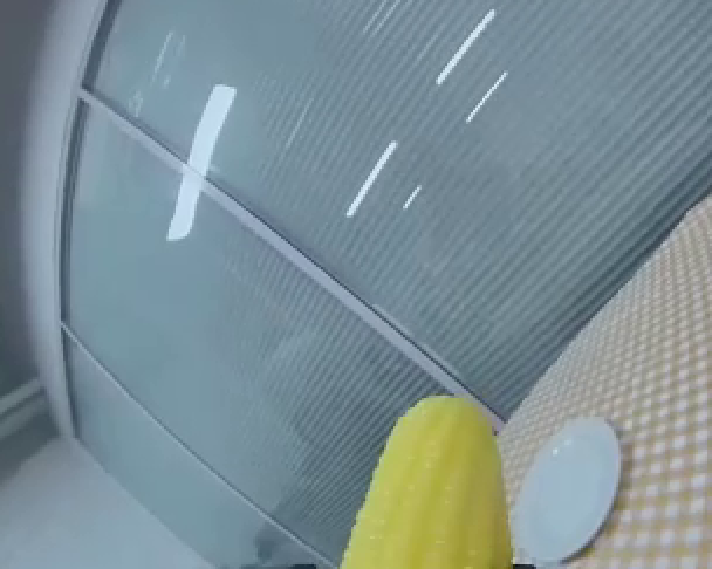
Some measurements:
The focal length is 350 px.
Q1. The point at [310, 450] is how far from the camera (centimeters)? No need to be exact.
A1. Approx. 106 cm.

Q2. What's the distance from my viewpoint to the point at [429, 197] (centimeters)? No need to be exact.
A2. Approx. 74 cm.

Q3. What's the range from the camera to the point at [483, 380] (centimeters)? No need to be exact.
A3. Approx. 76 cm.

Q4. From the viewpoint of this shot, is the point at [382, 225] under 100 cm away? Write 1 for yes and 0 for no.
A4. 1

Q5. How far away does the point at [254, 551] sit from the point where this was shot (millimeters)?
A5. Approx. 1453 mm.

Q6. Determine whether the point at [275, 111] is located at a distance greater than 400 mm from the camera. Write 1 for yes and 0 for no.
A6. 1

